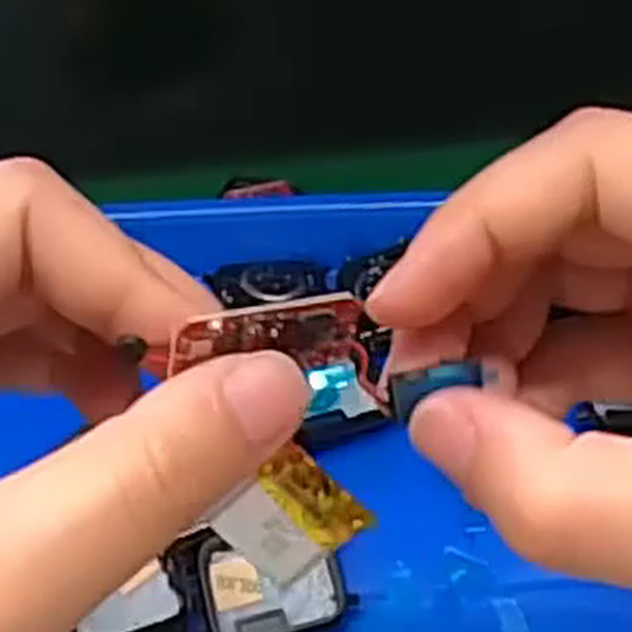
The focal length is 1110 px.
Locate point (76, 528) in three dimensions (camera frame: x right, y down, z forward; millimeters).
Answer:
(-29, 26, 139)

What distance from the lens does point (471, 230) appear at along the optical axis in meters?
0.17

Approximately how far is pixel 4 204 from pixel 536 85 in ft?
6.55

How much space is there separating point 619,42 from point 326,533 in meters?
1.96

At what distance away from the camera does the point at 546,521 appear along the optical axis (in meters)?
0.16

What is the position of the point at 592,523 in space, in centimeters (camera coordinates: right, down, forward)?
(3.8, 2.8, 15.8)

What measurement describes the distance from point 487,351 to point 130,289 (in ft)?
0.22

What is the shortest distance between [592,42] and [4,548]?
2010mm

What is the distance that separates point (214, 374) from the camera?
0.506ft

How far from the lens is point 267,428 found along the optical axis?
0.518ft

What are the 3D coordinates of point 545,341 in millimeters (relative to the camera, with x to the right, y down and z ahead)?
(42, 4, 206)

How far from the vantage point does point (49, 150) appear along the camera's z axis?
6.431 ft

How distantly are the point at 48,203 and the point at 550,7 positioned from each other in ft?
6.44

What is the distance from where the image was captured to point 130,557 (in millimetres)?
144

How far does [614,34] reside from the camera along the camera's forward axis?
197.6 centimetres

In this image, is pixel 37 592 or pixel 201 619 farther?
pixel 201 619

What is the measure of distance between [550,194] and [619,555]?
52mm

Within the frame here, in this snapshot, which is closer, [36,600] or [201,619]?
[36,600]

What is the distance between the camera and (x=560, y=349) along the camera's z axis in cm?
20.6

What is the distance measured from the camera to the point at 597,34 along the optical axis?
198.7 cm
